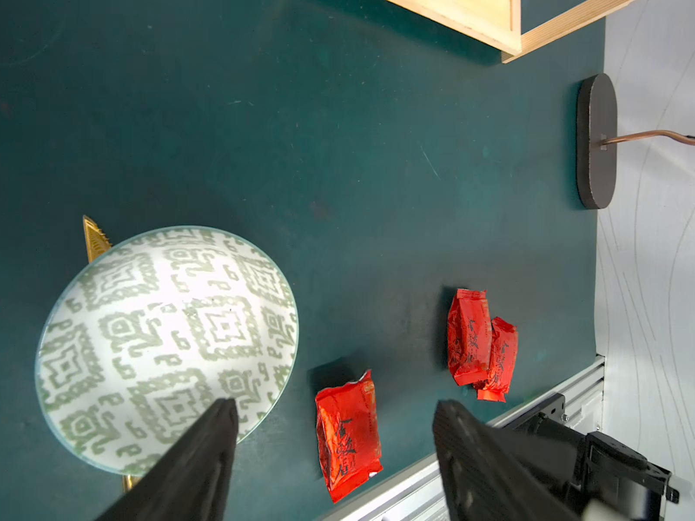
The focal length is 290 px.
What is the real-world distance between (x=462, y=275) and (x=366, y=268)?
145 mm

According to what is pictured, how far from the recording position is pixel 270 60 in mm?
214

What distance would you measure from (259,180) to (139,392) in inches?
5.77

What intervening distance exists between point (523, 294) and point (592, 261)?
0.25 meters

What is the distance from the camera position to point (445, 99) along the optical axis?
1.055 ft

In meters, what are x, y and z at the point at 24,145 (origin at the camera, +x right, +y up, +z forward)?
(-0.170, 0.057, 0.146)

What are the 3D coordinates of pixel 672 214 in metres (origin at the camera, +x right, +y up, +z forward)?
(0.574, 0.076, 0.534)

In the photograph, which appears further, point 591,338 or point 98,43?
point 591,338

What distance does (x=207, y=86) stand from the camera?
192 mm

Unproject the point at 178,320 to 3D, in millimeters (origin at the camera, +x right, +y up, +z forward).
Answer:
(-107, -36, 182)

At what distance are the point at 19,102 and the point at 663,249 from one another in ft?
2.77

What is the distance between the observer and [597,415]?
61.4cm

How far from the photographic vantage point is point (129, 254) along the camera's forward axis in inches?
5.31

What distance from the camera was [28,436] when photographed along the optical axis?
15.4 centimetres

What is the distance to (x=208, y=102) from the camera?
0.633ft

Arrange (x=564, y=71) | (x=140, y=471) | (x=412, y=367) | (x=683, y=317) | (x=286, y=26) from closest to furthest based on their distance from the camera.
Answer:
(x=140, y=471) → (x=286, y=26) → (x=412, y=367) → (x=564, y=71) → (x=683, y=317)

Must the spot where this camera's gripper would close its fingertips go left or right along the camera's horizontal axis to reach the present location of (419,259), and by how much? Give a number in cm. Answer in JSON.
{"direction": "right", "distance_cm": 7.9}

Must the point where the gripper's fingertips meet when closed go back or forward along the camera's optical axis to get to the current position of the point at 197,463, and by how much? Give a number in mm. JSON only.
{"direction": "back", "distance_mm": 25}

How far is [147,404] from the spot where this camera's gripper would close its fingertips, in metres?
0.13

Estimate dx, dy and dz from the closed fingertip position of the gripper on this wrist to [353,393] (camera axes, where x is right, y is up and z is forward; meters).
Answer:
(0.008, -0.056, 0.152)

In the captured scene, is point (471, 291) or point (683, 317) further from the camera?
point (683, 317)

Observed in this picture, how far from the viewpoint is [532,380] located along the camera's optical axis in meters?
0.47

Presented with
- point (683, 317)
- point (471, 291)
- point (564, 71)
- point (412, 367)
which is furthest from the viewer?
point (683, 317)

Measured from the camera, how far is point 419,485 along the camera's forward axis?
0.33m

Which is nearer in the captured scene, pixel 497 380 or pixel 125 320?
pixel 125 320

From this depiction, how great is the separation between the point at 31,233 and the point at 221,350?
0.388 feet

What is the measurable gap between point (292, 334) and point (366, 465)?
155 millimetres
